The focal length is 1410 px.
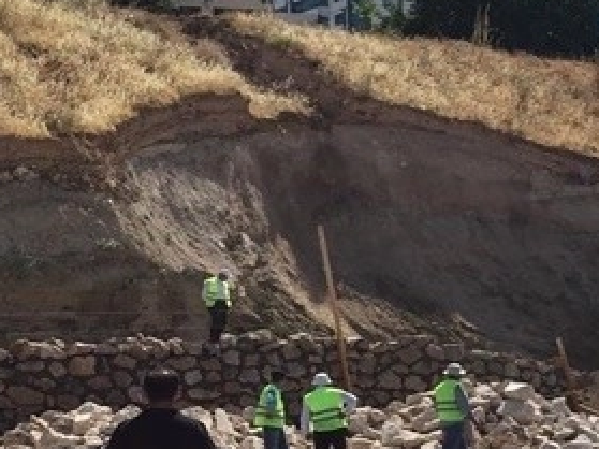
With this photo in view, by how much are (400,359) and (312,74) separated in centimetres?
1071

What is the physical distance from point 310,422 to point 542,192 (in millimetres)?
16231

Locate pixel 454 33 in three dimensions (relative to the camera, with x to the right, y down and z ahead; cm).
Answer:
(566, -698, 5197)

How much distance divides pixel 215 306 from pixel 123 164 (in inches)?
177

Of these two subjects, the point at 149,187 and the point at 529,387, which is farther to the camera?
the point at 149,187

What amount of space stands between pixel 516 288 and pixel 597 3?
84.1ft

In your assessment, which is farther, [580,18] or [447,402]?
[580,18]

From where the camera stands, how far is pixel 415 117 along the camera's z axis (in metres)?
31.8

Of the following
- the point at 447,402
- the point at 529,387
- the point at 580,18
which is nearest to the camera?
the point at 447,402

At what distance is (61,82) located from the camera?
27.4m

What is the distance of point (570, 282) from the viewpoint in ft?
103

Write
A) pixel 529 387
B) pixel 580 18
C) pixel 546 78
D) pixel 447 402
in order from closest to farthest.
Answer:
pixel 447 402 → pixel 529 387 → pixel 546 78 → pixel 580 18

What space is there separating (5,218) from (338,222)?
27.7 ft

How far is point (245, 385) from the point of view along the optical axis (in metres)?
21.9

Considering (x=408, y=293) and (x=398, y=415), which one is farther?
(x=408, y=293)

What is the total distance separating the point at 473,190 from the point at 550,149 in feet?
8.97

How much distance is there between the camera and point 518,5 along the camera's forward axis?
51532mm

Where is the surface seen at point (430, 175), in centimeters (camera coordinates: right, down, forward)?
(290, -109, 3131)

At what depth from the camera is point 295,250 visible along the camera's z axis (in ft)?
91.9

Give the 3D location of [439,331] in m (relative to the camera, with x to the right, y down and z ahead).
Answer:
(2.74, 2.11, 27.62)

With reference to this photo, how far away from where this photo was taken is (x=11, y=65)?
89.7ft

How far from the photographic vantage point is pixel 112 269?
76.6 ft

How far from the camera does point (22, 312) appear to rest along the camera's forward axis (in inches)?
868
